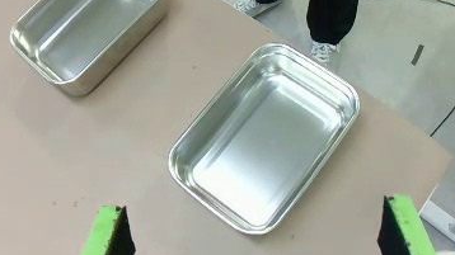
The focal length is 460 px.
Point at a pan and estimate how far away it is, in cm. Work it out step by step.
Location: (263, 133)
Edges: (214, 96), (316, 176)
Size in pixels = √((316 − 214)² + (176 − 96)²) = 130 px
Physical size ≈ 13.0 cm
Distance = focal length × physical size ÷ size in pixels = 460 × 13.0 ÷ 130 = 46.0 cm
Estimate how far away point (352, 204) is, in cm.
46.2
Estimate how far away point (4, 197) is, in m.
0.485
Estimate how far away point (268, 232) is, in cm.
45.7
